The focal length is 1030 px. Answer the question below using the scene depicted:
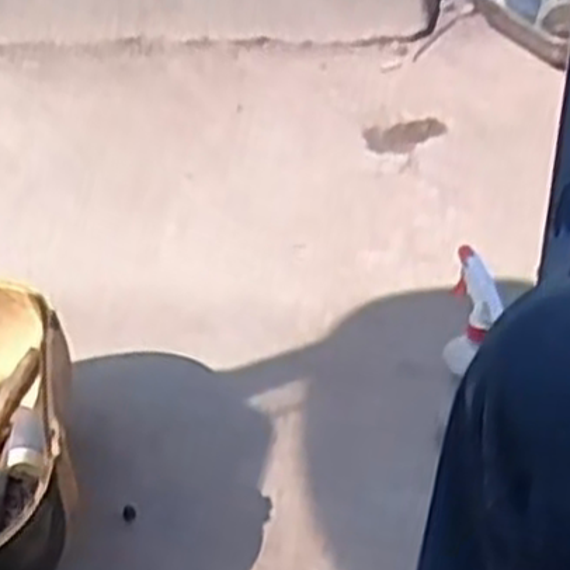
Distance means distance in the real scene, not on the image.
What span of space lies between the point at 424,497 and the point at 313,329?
33.3 centimetres

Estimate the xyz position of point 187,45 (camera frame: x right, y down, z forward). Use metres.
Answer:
(-0.186, -0.448, 2.013)

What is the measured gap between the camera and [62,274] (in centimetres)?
140.0

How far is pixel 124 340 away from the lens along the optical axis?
131.9 centimetres

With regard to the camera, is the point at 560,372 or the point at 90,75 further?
the point at 90,75

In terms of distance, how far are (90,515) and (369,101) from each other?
38.05 inches

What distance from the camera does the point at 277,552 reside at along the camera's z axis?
1005 mm

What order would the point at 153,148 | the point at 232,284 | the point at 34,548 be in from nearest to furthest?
the point at 34,548, the point at 232,284, the point at 153,148

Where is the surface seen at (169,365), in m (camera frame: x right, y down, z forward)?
(-0.141, 0.098, 1.248)

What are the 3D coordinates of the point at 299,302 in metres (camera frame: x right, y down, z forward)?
(0.019, 0.024, 1.341)

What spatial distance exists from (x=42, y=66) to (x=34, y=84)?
0.075m

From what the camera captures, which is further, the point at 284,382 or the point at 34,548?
the point at 284,382

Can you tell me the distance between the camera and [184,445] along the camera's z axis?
3.697ft

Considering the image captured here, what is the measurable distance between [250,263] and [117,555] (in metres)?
0.526

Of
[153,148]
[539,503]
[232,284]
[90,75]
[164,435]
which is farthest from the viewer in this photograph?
[90,75]

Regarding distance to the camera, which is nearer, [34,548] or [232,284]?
[34,548]

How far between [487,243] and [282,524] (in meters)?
0.627

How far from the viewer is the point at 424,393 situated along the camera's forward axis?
1.156 m

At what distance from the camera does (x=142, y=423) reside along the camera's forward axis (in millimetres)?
1145

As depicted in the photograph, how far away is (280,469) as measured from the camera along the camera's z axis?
1.097 m

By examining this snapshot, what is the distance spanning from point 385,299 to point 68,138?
703mm

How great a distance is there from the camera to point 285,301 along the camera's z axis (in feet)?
4.418

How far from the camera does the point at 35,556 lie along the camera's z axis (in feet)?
2.877
